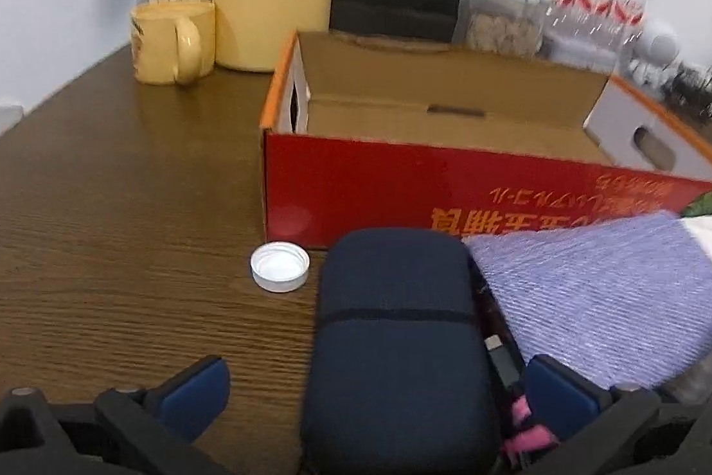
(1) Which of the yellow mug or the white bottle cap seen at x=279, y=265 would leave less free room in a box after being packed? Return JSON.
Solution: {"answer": "the yellow mug"}
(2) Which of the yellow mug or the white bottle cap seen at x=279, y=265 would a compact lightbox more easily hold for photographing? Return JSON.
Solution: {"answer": "the white bottle cap"}
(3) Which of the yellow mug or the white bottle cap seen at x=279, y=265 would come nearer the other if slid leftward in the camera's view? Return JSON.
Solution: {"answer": "the white bottle cap"}
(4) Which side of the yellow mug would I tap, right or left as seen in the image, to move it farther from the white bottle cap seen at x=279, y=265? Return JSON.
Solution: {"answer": "right"}
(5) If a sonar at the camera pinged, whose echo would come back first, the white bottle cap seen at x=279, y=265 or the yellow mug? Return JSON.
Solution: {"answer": "the white bottle cap"}
